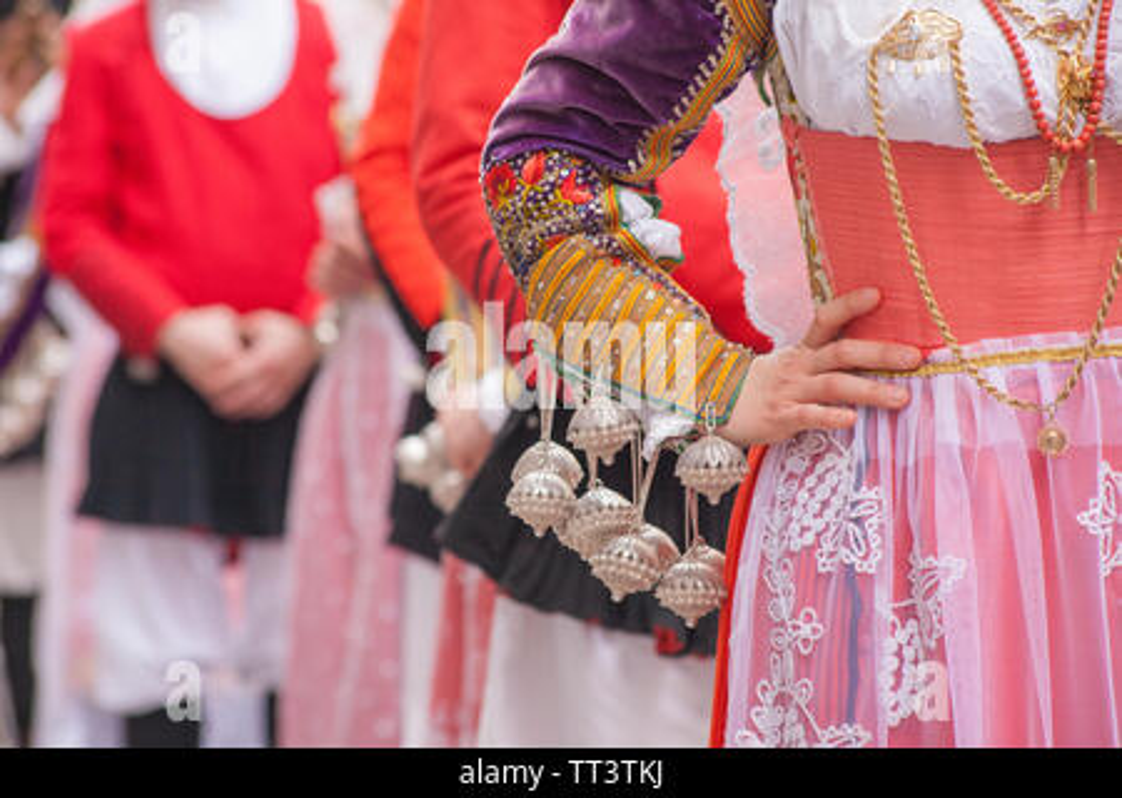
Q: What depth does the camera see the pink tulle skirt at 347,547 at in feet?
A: 12.4 ft
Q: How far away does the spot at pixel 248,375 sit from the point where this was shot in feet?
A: 13.1 ft
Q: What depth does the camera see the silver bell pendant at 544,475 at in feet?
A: 7.2 ft
